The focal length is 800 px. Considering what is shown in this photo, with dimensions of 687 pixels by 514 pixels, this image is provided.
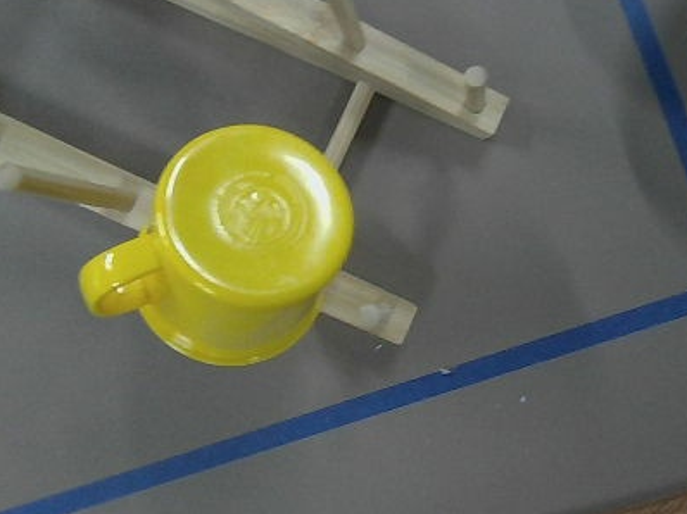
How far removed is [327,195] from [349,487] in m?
0.154

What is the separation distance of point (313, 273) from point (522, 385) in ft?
0.450

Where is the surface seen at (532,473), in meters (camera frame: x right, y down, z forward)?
(0.083, 0.095, 0.354)

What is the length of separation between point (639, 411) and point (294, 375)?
0.506 ft

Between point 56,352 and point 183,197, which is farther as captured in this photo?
point 56,352

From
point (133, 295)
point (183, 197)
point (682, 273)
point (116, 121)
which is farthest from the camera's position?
point (116, 121)

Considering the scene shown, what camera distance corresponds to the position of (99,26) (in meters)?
0.391

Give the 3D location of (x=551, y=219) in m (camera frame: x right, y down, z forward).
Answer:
(0.094, -0.017, 0.356)

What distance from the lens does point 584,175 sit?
35.4cm

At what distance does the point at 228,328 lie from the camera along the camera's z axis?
11.12 inches

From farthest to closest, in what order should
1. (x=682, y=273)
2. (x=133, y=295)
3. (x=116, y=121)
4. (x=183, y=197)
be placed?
(x=116, y=121), (x=682, y=273), (x=133, y=295), (x=183, y=197)

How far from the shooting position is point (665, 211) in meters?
0.348

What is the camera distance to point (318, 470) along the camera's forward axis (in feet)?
1.210

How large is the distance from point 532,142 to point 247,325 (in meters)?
0.162

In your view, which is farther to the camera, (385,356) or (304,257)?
(385,356)

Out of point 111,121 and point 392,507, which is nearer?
point 392,507

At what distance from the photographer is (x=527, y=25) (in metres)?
0.360

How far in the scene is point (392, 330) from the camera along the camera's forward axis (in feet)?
1.142

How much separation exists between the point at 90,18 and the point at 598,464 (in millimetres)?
315

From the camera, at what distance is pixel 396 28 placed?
0.369m

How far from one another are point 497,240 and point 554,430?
0.286 ft

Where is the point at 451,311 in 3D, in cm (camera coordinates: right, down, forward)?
(4.9, 2.5, 36.2)

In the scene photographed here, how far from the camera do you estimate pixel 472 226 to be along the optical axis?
361 mm
